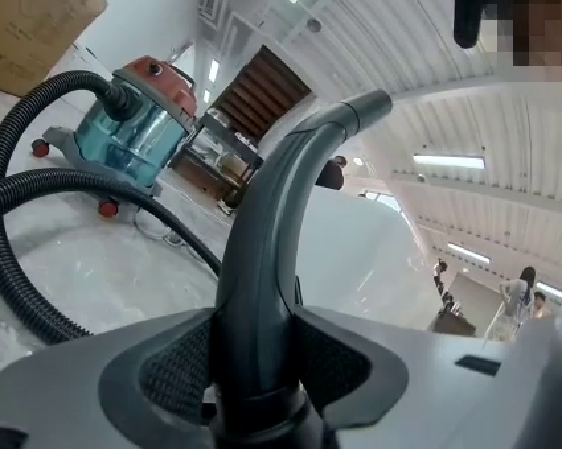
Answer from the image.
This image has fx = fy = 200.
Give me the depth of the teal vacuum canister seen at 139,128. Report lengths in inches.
Around 16.2 in.
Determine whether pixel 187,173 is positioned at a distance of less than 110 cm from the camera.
No
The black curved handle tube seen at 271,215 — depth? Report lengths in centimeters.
Approximately 11.5 cm.
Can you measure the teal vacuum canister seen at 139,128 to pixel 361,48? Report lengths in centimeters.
Estimated: 318.4 cm.
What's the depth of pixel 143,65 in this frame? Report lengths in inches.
Looks like 14.1 in.
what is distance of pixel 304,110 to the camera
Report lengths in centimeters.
Depth: 350.6 cm.
